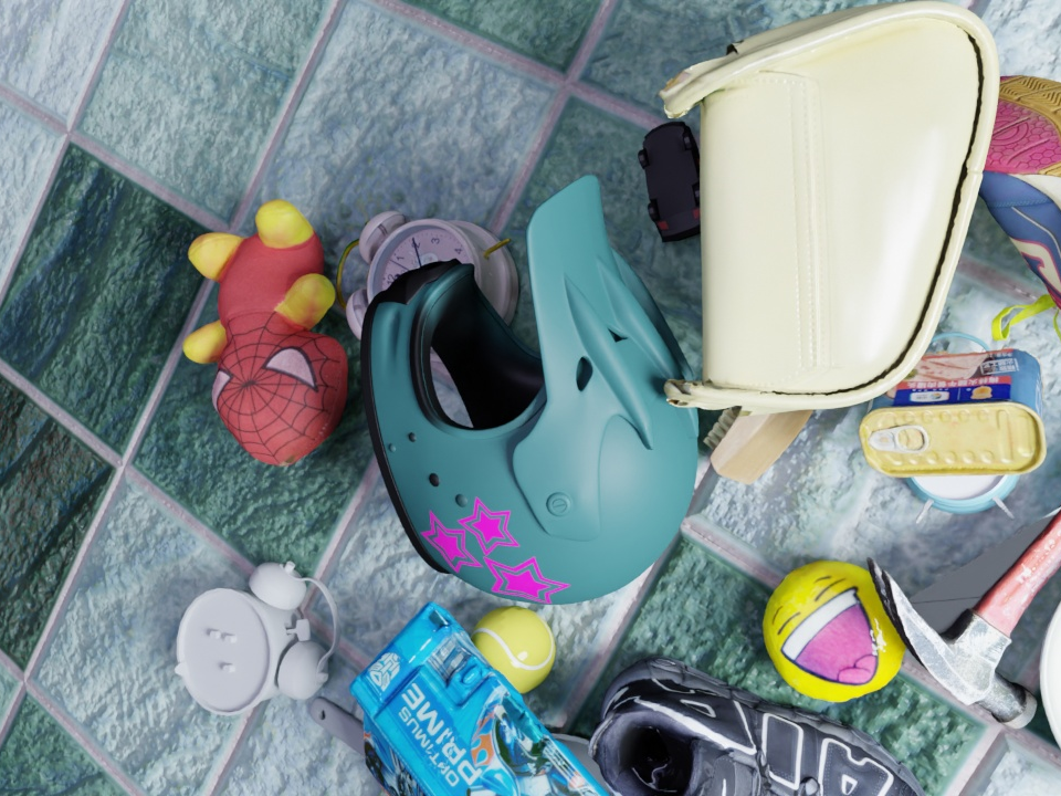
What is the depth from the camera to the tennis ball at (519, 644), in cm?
76.3
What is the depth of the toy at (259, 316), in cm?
85.3
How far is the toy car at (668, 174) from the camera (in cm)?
74.6
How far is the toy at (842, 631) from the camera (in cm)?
67.9
